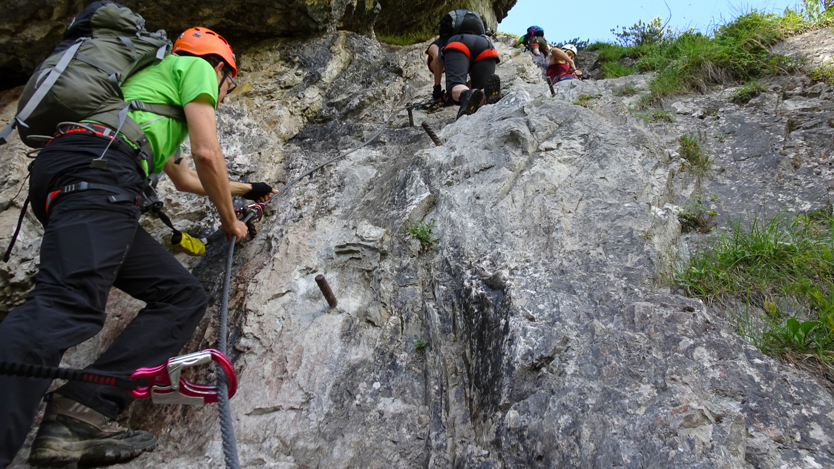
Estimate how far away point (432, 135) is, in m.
4.590
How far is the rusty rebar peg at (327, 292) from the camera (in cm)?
299.0
